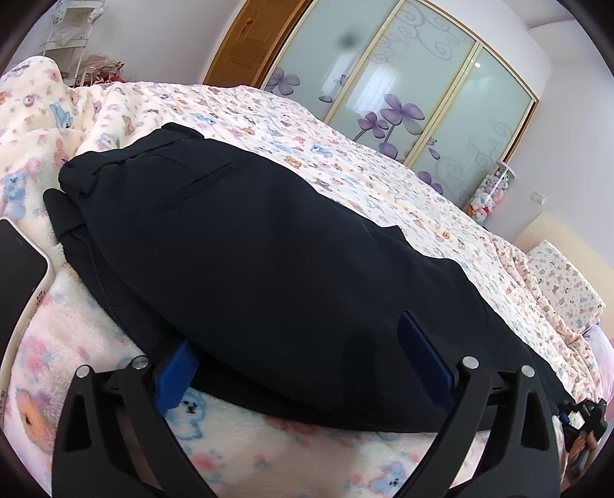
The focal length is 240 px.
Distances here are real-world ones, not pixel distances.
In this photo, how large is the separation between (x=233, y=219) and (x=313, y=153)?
41.9 cm

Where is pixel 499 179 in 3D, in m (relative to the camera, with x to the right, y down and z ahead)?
(1.760, -0.648, 1.551)

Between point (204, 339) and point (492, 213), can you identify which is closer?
point (204, 339)

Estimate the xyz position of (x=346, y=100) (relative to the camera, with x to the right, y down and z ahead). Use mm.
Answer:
(360, -1349, 1801)

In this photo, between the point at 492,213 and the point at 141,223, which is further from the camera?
the point at 492,213

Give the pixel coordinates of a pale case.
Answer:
(19, 276)

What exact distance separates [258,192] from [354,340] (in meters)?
0.127

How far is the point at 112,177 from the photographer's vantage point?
0.341 feet

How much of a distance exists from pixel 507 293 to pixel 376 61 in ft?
6.877

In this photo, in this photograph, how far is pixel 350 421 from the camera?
0.305ft

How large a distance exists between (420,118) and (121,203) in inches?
91.25

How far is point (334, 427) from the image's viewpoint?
0.090 metres

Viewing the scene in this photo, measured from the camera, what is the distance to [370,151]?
3.602 ft

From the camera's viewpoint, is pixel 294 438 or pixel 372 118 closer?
pixel 294 438

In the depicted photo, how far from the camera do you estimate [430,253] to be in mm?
378

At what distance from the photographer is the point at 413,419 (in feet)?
0.327

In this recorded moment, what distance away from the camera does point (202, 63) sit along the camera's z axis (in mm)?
2067

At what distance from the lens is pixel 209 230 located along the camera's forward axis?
0.122 meters
